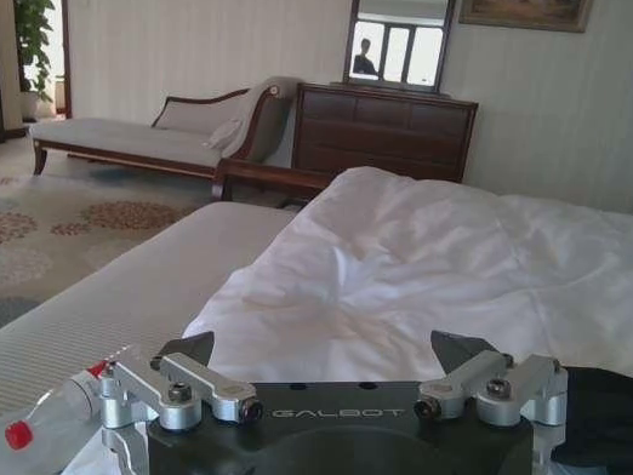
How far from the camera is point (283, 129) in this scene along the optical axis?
11.202 ft

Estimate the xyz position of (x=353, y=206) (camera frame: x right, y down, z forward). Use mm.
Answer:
(93, -79, 1221)

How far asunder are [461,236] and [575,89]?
8.985 ft

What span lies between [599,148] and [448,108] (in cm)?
117.7

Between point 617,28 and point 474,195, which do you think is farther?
point 617,28

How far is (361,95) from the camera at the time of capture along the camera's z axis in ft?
9.969

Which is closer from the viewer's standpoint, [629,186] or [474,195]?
[474,195]

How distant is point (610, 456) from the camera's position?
1.338 ft

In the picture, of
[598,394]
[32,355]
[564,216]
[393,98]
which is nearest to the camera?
[598,394]

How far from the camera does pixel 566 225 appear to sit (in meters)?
1.276

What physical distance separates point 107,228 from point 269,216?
1.368m

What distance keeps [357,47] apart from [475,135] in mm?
1045

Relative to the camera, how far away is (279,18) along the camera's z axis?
134.82 inches

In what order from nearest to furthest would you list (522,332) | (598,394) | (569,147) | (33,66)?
(598,394) → (522,332) → (569,147) → (33,66)

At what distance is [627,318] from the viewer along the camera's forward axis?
78.9 cm

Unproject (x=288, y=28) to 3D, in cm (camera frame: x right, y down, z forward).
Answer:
(-21.0, -152.1, 343.5)

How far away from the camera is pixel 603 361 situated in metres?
0.651

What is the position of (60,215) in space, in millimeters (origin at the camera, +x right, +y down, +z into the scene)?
(-1484, -129, 2687)

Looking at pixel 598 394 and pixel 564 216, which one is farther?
pixel 564 216

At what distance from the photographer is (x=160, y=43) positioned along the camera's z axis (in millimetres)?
3627

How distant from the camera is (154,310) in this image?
0.977 metres

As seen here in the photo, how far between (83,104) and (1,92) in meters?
0.939

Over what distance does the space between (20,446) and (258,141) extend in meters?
2.678
